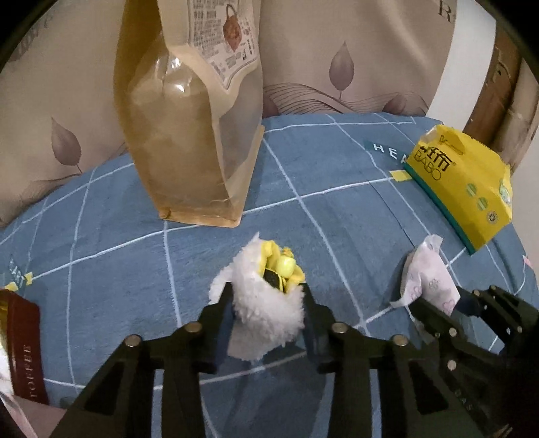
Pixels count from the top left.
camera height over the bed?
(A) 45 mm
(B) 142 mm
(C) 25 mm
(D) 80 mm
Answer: B
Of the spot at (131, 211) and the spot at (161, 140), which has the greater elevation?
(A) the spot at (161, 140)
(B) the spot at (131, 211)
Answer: A
